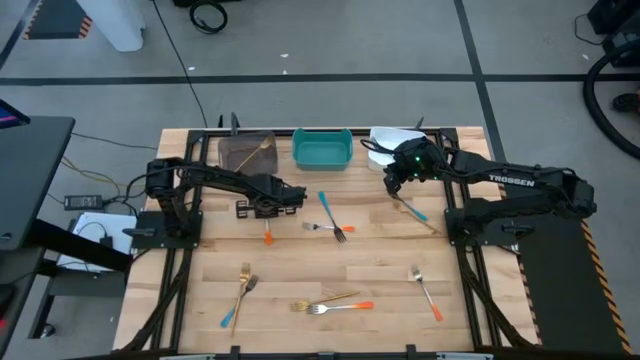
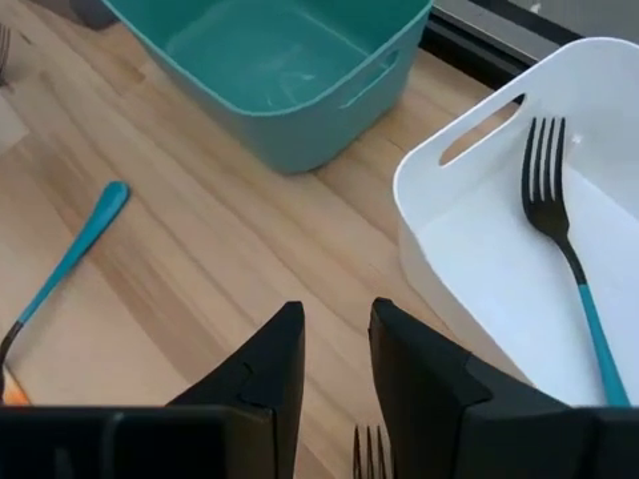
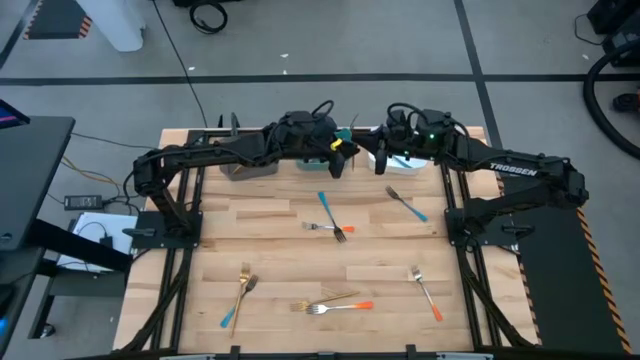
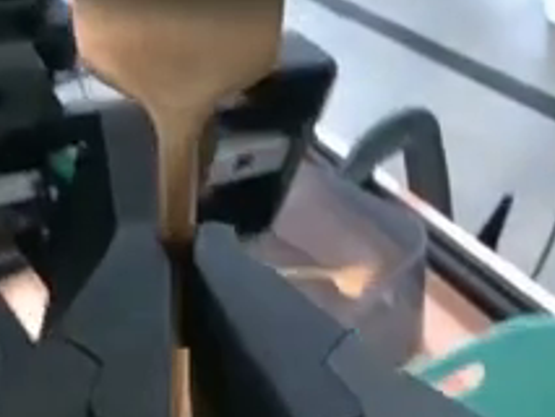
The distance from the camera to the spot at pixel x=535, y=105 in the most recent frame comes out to 2186 mm.
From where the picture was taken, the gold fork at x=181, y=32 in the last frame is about 97 mm away.
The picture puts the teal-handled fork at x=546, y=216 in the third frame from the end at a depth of 248 mm.
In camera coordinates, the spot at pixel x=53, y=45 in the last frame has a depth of 167 mm.
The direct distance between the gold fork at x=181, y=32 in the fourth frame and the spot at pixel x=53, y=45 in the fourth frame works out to 79 mm.
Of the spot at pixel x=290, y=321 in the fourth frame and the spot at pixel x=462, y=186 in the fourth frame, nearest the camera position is the spot at pixel x=290, y=321 in the fourth frame.
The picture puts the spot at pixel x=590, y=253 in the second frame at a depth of 245 mm.
